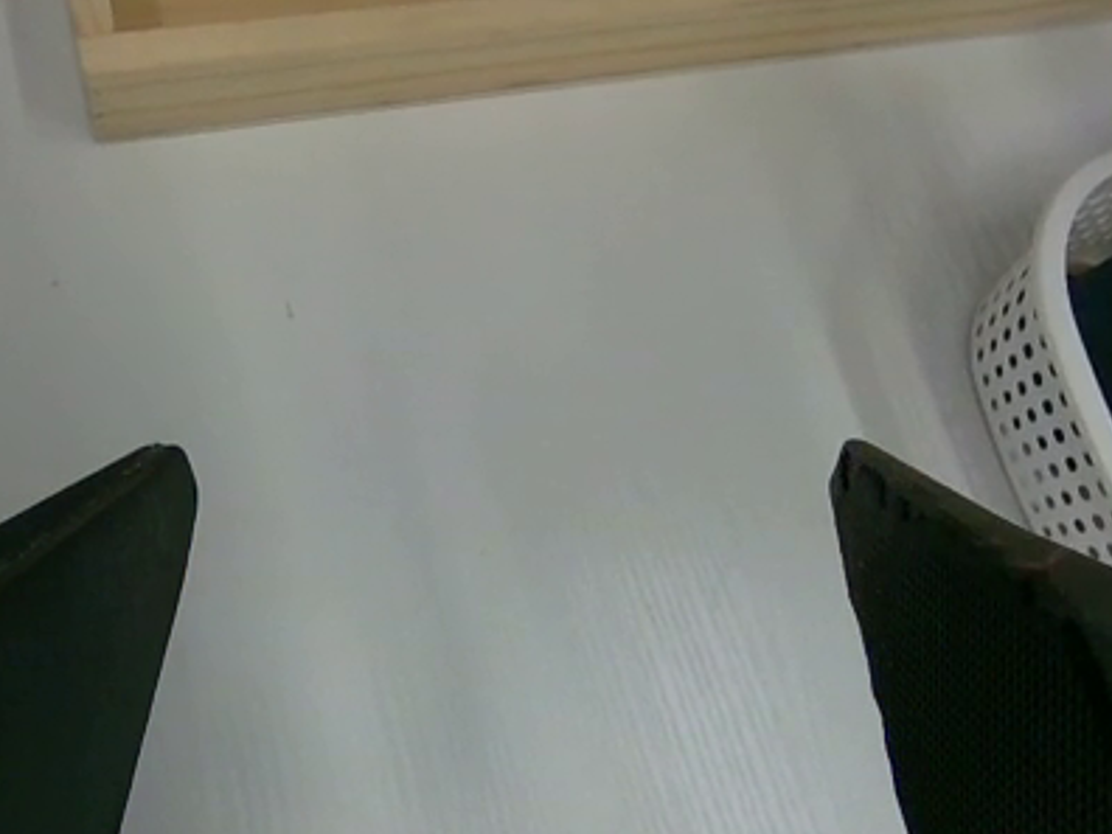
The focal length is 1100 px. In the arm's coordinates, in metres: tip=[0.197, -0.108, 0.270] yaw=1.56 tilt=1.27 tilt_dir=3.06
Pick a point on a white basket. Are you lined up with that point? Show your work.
White basket: pixel (1071, 467)
Where the gripper would land if lowered vertically: (340, 658)
Error right in the image ≈ 0.264 m
Error up in the image ≈ 0.069 m
Image right, in the arm's axes = (cos(yaw), sin(yaw)) = (cos(1.56), sin(1.56)) = (0.011, 1.000)
Image up, in the arm's axes = (-sin(yaw), cos(yaw)) = (-1.000, 0.011)
Move = error right · image right + error up · image up = 0.264 · (0.011, 1.000) + 0.069 · (-1.000, 0.011) = (-0.066, 0.265) m
Goal = tip + move = (0.197, -0.108) + (-0.066, 0.265) = (0.131, 0.157) m
Distance to move = √((-0.066)² + 0.265²) = 0.273 m
Lined up (within 0.02 m)? 0.273 ≥ 0.02, so no
